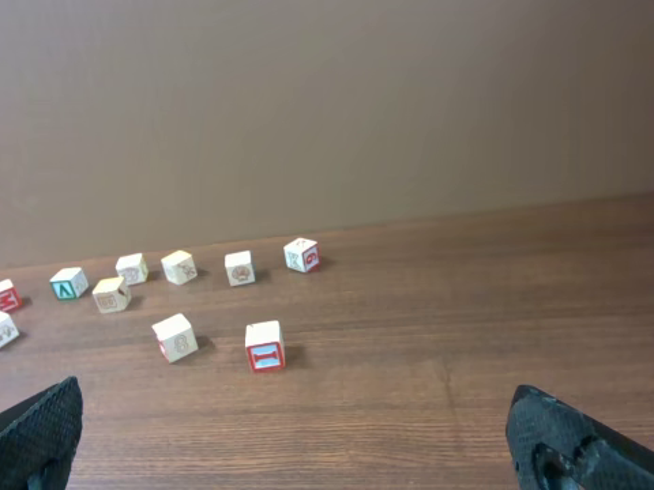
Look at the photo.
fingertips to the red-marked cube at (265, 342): 0.284 m
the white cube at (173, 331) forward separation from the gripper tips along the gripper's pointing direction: 0.267 m
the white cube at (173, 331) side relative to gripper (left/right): left
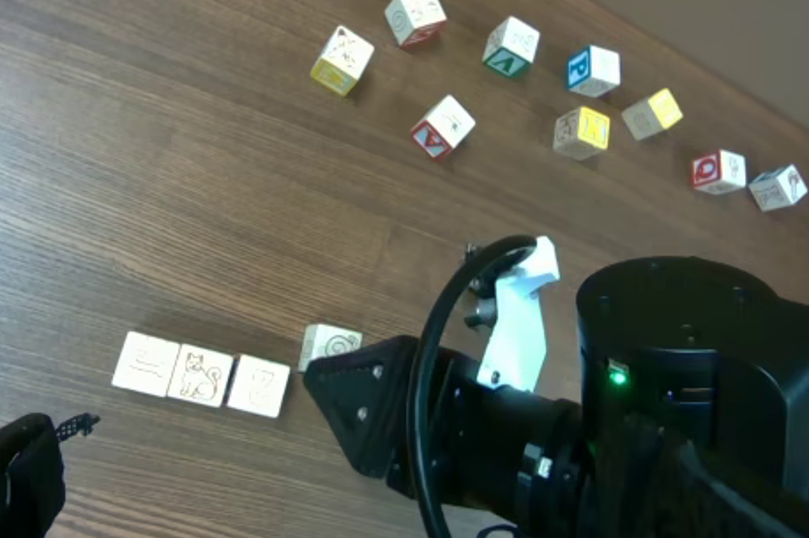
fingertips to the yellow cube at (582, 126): 0.423 m
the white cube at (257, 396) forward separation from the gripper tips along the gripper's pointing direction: 0.185 m
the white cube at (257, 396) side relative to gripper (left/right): left
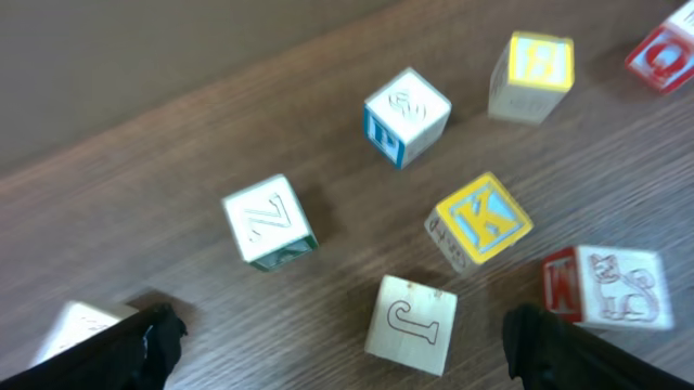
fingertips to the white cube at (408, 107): 0.110 m
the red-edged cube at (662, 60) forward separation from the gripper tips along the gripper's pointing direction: 0.128 m
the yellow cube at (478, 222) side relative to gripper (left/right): right
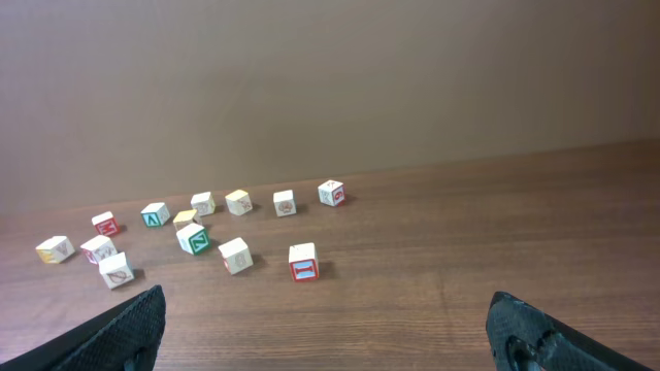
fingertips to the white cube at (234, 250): 0.338 m
